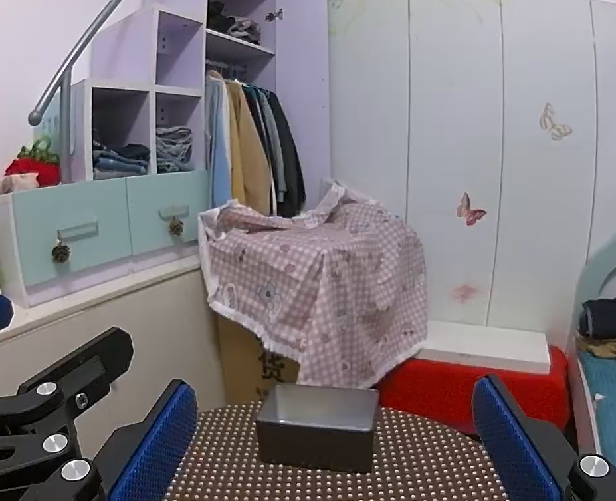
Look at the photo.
[request] how far between pixel (504, 260) and pixel (2, 277)
Report lengths in feet. Tell me briefly.
[reply] About 6.0 feet.
[request] Depth order question: does pixel (179, 152) come after pixel (242, 16) going away from the camera? (Y/N)
[reply] N.
[request] Which is at less depth: pixel (2, 277) or pixel (519, 454)? Answer in a sentence.
[reply] It's pixel (519, 454).
[request] Pixel (298, 394) vs pixel (504, 260), which is nearer the lens? Tell me briefly.
[reply] Looks like pixel (298, 394).
[request] Report the depth value at pixel (155, 132). Report lengths in feet. Answer in a sentence.
[reply] The camera is 4.1 feet from pixel (155, 132).
[request] distance between pixel (242, 16) and pixel (298, 394), in feet? Answer in a sentence.
[reply] They're about 6.3 feet apart.
